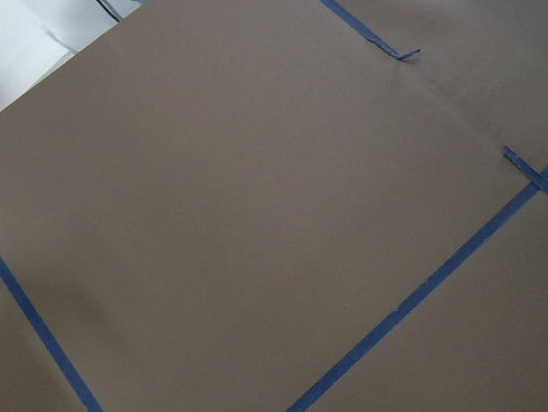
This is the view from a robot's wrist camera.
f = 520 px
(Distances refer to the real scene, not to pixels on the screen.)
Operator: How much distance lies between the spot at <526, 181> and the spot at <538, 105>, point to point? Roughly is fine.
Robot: 7 centimetres
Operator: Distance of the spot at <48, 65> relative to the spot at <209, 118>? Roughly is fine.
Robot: 28 centimetres
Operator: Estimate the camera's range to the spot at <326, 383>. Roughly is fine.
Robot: 41 centimetres
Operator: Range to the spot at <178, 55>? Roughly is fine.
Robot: 52 centimetres
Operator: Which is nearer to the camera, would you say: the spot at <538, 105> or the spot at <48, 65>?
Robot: the spot at <538, 105>
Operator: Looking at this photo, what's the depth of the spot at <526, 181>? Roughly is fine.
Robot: 44 centimetres
